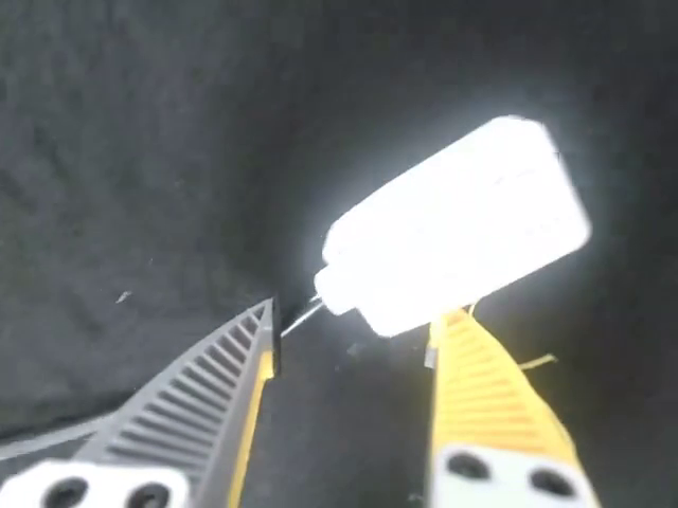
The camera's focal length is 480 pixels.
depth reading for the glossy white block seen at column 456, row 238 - 102 mm.
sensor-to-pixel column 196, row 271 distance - 131 mm.
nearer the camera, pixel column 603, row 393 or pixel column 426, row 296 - Pixel column 426, row 296.
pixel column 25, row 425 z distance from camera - 146 mm.
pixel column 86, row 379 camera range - 142 mm.
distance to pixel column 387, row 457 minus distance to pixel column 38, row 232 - 23 mm.
